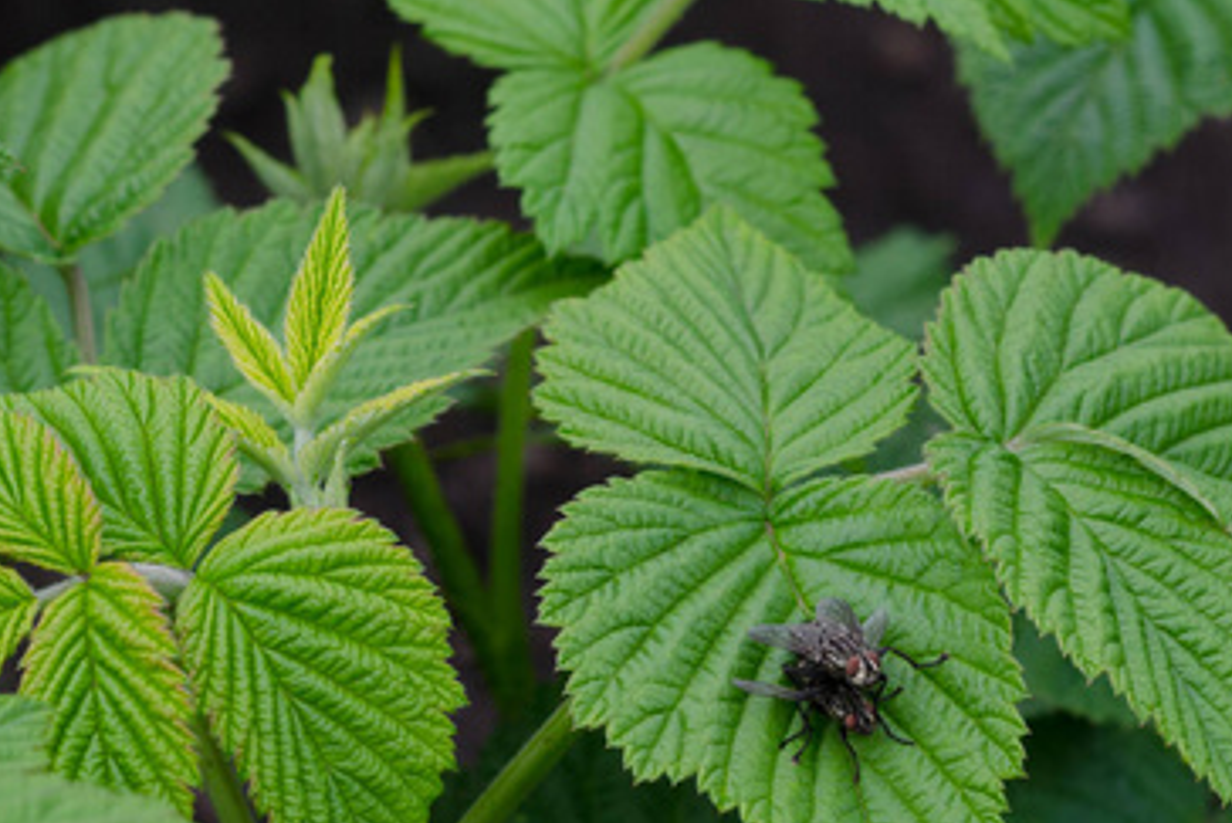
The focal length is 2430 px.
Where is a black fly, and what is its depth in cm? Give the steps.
Location: (834, 672)
Edges: (763, 624), (912, 743)
Apparent size = sqrt((912 - 763)**2 + (743 - 624)**2) = 191 px
Actual size ~ 1.2 cm
Depth = focal length * actual size / apparent size = 2430 * 1.2 / 191 = 15.3 cm
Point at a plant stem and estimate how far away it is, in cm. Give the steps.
Location: (512, 530)
Edges: (509, 712), (516, 336)
Apparent size = sqrt((516 - 509)**2 + (712 - 336)**2) = 376 px
Actual size ~ 3.6 cm
Depth = focal length * actual size / apparent size = 2430 * 3.6 / 376 = 23.3 cm
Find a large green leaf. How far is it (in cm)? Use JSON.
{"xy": [759, 567], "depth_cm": 16.6}
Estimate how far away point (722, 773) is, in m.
0.157
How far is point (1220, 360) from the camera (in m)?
0.180
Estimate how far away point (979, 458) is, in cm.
17.0
